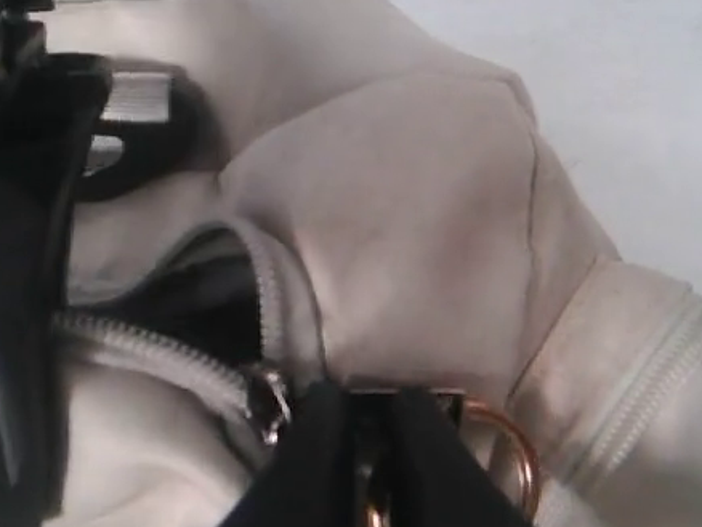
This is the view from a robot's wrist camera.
How far from the camera would you say the zipper slider seen at <270, 401> is?

Approximately 12.5 centimetres.

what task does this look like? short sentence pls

It looks like the gripper is working a zipper on a beige fabric item.

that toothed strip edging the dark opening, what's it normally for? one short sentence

It joins two fabric edges so an opening can be closed or opened.

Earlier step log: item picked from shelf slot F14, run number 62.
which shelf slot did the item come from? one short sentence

The item came from shelf slot F14.

distance point <308, 402> and the zipper slider seen at <270, 401>

Best guess: 1.6 centimetres.

Can you tell how far point <420, 498> is from the camera?

About 9.0 centimetres from the camera.

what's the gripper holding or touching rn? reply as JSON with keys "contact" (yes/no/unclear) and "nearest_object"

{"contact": "unclear", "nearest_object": "copper-coloured ring"}

